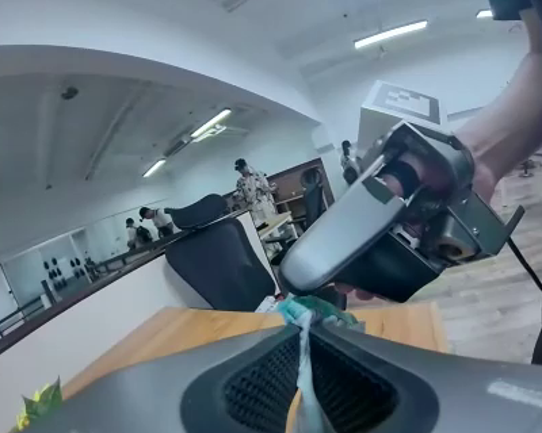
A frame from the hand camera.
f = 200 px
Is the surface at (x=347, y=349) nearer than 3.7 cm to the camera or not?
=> nope
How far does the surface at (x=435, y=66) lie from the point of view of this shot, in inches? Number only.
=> 102.2
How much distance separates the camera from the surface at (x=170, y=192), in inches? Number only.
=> 240.5
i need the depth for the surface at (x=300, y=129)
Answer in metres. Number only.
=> 4.378
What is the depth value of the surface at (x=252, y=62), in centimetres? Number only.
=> 219.9
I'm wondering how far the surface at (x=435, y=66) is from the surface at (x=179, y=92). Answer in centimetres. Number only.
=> 480.1
